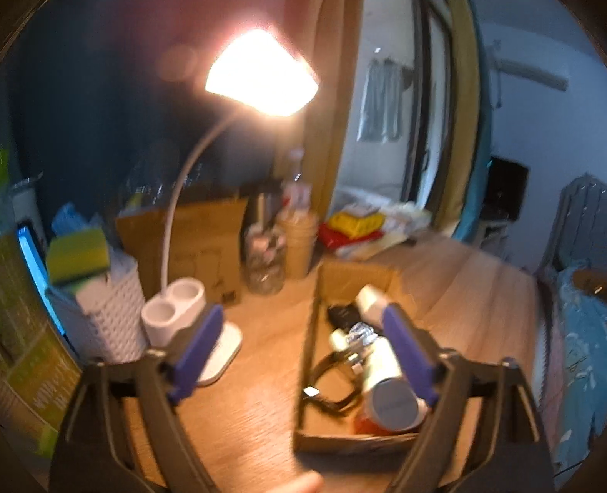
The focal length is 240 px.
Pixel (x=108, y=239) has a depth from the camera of 20.7 cm.
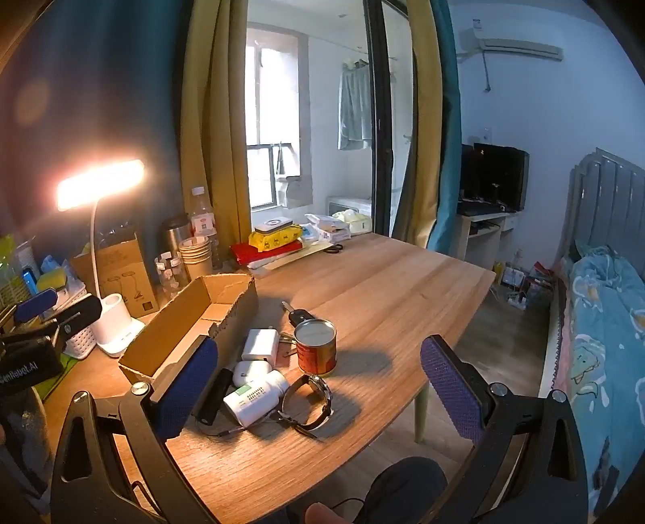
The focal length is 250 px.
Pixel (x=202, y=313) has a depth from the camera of 44.7 cm.
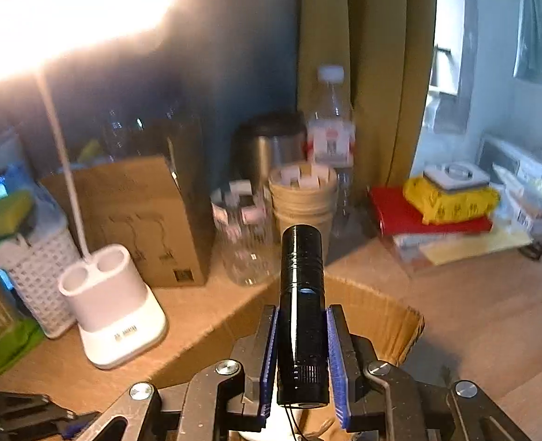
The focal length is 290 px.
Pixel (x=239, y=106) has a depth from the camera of 33.7 cm.
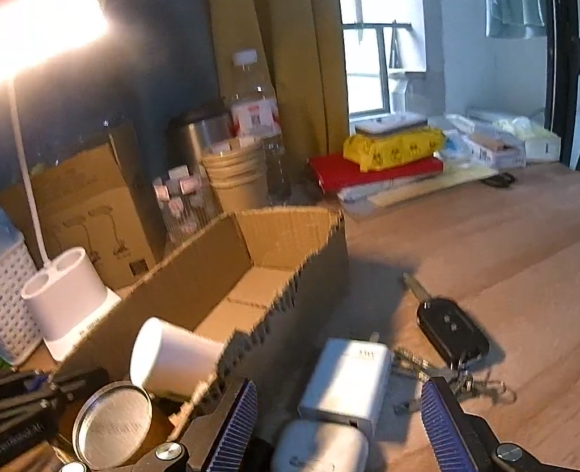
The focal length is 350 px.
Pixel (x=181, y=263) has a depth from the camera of 29.6 cm.
